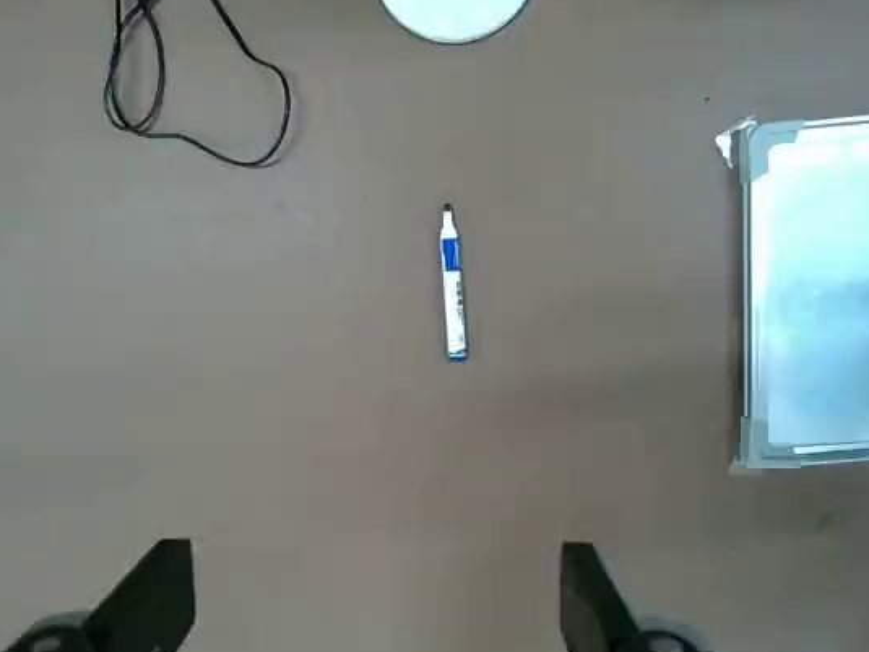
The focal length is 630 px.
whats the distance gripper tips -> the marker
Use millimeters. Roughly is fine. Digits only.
408

